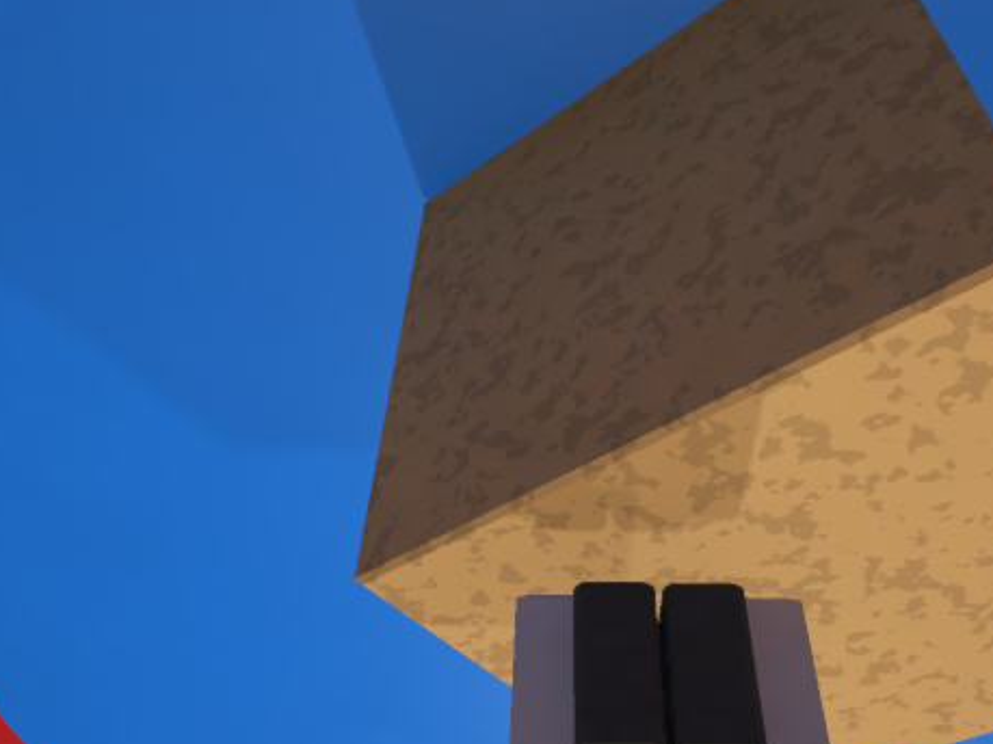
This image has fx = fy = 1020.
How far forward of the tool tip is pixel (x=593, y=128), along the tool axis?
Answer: Approx. 7.9cm
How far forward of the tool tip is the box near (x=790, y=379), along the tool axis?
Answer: Approx. 1.2cm
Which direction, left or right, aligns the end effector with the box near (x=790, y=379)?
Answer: Right
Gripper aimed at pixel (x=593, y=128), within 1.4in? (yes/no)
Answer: Yes
